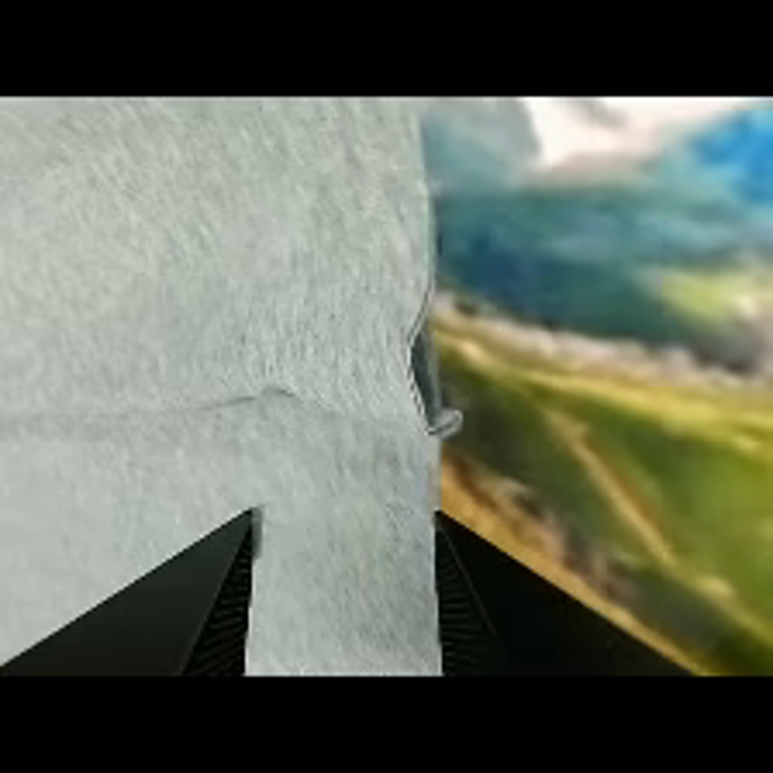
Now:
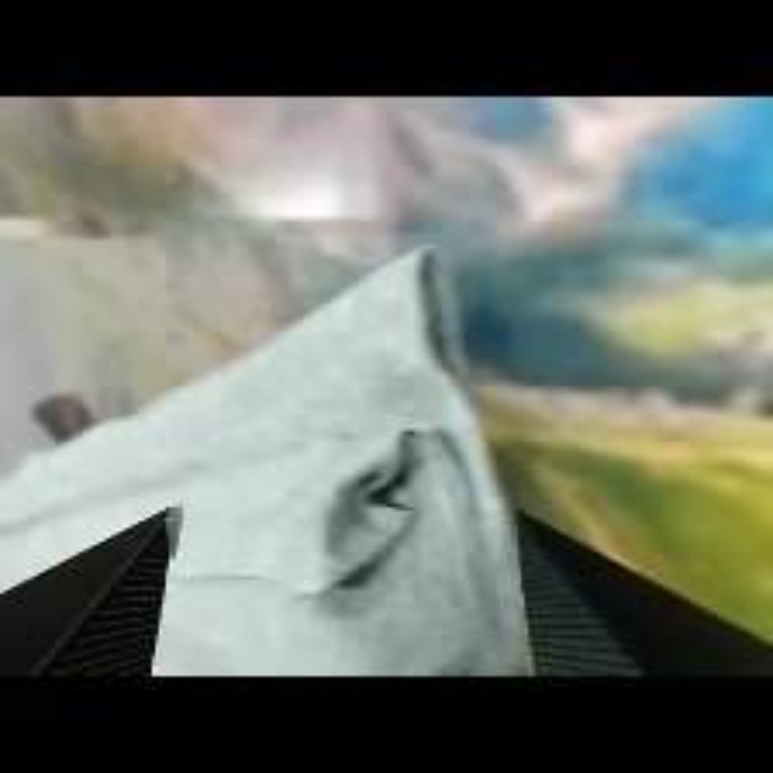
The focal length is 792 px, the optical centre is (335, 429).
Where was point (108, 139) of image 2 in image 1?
out of view
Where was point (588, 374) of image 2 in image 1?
[603, 323]
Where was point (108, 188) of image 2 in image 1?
out of view
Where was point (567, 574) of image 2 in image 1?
on the gripper
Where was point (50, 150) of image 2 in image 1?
out of view
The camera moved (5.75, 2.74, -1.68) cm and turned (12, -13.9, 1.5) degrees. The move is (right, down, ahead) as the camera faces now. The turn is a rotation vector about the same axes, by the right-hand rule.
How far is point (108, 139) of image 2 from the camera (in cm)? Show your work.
Match in image 1: out of view, so can't triangulate
Depth by eye ~ 38.6 cm
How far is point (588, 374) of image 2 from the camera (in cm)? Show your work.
Match in image 1: (603, 323)
Lens distortion: small
Corrected for the turn = (603, 323) rotated by (-12, 13.9, -1.5) degrees = (838, 477)
Shift in x = 838 - 588 = 250 px
Pixels from centre = 838 - 335 = 503 px
Depth = (focal length * move right - pixels from centre * move ahead) / shift = (792 * 5.75 - 503 * (-1.68)) / 250 = (4554 - (-845.04)) / 250 = 5399.04 / 250 = 21.6 cm
